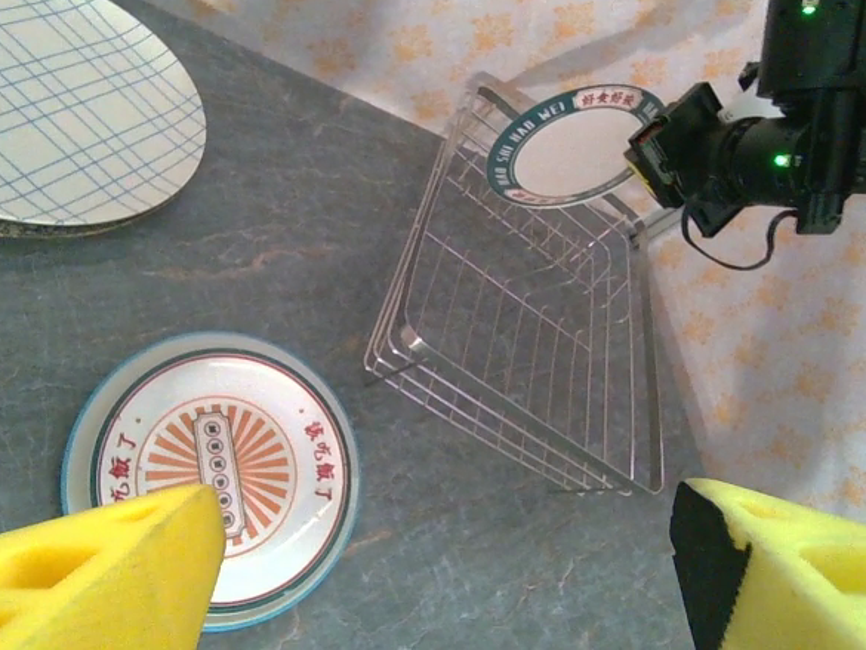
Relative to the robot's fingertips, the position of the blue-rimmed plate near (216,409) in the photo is higher.
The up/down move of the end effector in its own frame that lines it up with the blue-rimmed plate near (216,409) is 19 cm down.
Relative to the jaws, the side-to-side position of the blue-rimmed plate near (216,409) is 17 cm to the left.
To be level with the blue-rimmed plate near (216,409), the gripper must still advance 27 cm.
